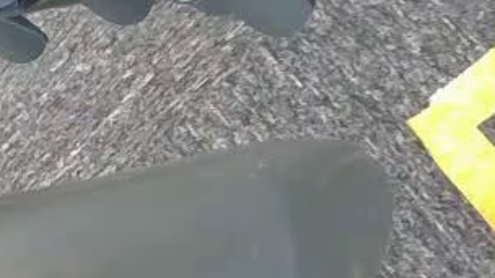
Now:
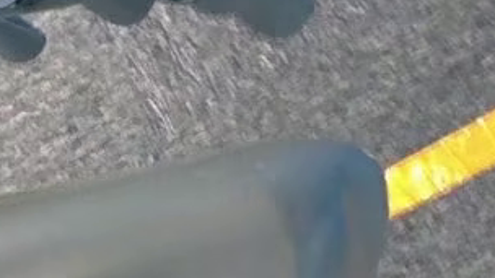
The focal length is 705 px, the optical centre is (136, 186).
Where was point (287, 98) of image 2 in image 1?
out of view
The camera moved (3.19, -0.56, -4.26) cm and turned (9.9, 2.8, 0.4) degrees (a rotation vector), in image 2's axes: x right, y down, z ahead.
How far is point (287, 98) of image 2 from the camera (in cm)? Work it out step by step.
Match in image 1: out of view, so can't triangulate
Estimated depth ≈ 31.7 cm
